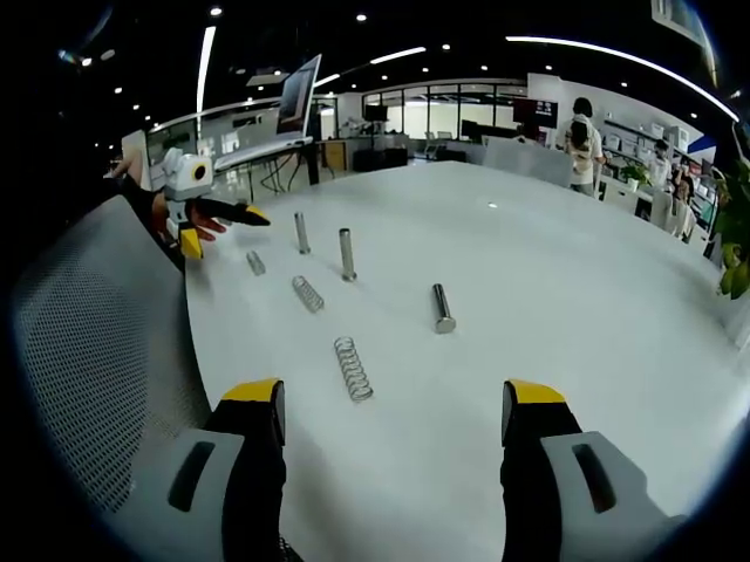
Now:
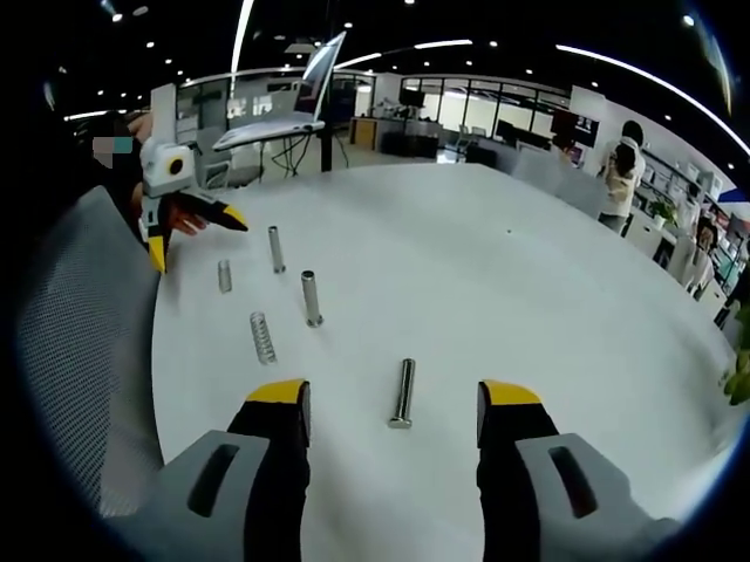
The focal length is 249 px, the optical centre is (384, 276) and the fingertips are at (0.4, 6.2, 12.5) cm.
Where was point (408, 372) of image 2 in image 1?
[439, 295]
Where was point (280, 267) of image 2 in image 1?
[306, 249]
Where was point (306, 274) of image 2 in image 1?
[343, 230]
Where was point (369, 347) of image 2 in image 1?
[401, 288]
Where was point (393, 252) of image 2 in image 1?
[398, 229]
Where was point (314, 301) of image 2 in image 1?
[350, 255]
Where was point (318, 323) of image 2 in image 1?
[353, 278]
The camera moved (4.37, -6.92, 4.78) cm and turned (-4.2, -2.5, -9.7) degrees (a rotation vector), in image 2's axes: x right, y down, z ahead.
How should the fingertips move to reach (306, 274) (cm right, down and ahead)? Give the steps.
Match in image 1: (343, 230)
Lens distortion: small
With the camera's turn undone = (343, 230) rotated by (4.2, 2.5, 9.7) degrees = (363, 206)
Shift in y = 206 − 274 = -68 px
Pixels from centre = 206 − 276 = -70 px
Depth = (focal length × move down − pixels from centre × move ahead) / shift = (249 × (-6.92) − (-70) × 4.78) / (-68) = (-1723.08 − (-334.6)) / (-68) = -1388.48 / (-68) = 20.4 cm
Right of the camera ≈ -6.6 cm
Down from the camera ≈ -0.2 cm
Offset = (right, down, depth) − fingertips = (-6.6, -0.2, 20.4) − (0.4, 6.2, 12.5) = (-7.0, -6.4, 7.9) cm
Between the fingers? no
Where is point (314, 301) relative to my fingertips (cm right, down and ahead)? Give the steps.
Match in image 1: (350, 255)
Lens distortion: small
With the camera's turn undone = (350, 255) rotated by (4.2, 2.5, 9.7) degrees = (366, 232)
Shift in y = 232 − 301 = -69 px
Pixels from centre = 232 − 276 = -44 px
Depth = (focal length × move down − pixels from centre × move ahead) / shift = (249 × (-6.92) − (-44) × 4.78) / (-69) = (-1723.08 − (-210.32)) / (-69) = -1512.76 / (-69) = 21.9 cm
Right of the camera = (x − centre x) × depth / focal length = (314 − 384) × 21.9 / 249 = -6.2 cm
Down from the camera = (y − centre y) × depth / focal length = (301 − 276) × 21.9 / 249 = 2.2 cm
Offset = (right, down, depth) − fingertips = (-6.2, 2.2, 21.9) − (0.4, 6.2, 12.5) = (-6.6, -4.0, 9.4) cm
Between the fingers? no
